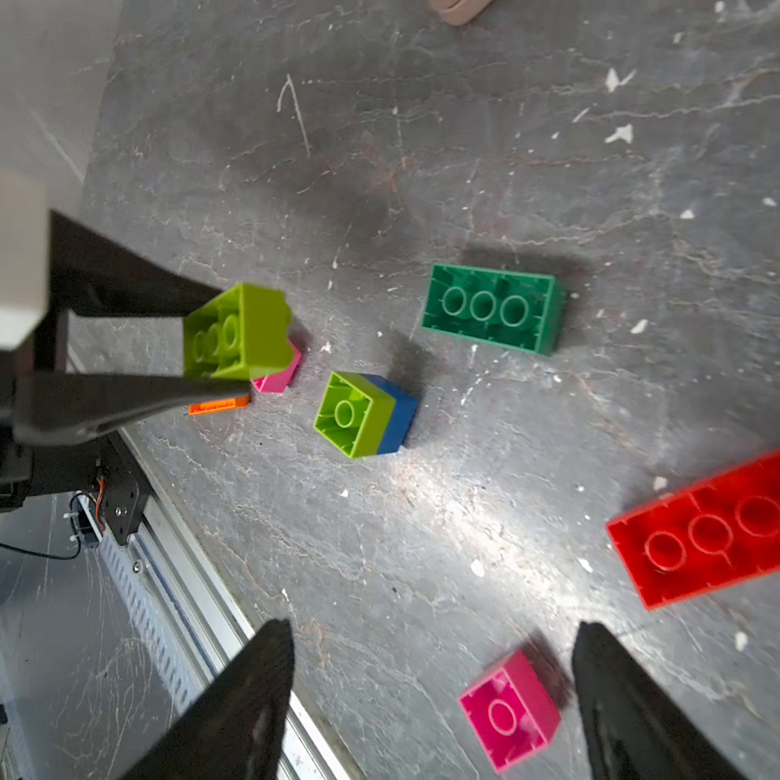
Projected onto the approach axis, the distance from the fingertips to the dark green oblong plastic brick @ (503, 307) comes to 13.6 centimeters.
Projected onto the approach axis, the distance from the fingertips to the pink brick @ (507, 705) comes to 5.5 centimeters.
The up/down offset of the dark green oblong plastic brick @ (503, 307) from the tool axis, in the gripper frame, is 3.0 centimeters up.
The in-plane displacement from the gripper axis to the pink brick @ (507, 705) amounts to 3.0 centimeters right and 11.9 centimeters down.
